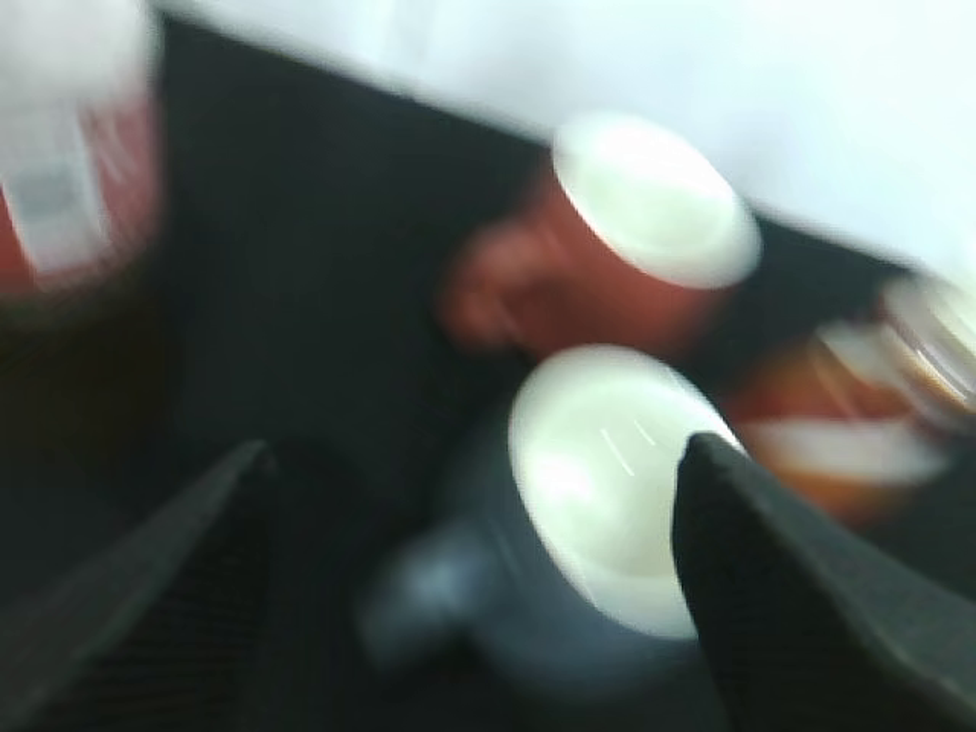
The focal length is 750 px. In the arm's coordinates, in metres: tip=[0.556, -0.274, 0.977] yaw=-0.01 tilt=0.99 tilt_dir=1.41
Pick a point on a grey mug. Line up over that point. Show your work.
Grey mug: pixel (593, 519)
Spot straight below the gripper: (382, 637)
Gap right in the image ~ 0.042 m
Gap up in the image ~ 0.016 m
Image right, in the arm's axes = (cos(yaw), sin(yaw)) = (cos(-0.01), sin(-0.01)) = (1.000, -0.010)
Image up, in the arm's axes = (-sin(yaw), cos(yaw)) = (0.010, 1.000)
Move = gap right * image right + gap up * image up = 0.042 * (1.000, -0.010) + 0.016 * (0.010, 1.000) = (0.042, 0.016) m
Goal = tip + move = (0.556, -0.274) + (0.042, 0.016) = (0.598, -0.258) m
Distance to move = sqrt(0.042**2 + 0.016**2) = 0.045 m
Lined up before the move (within 0.02 m)? 0.045 >= 0.02, so no
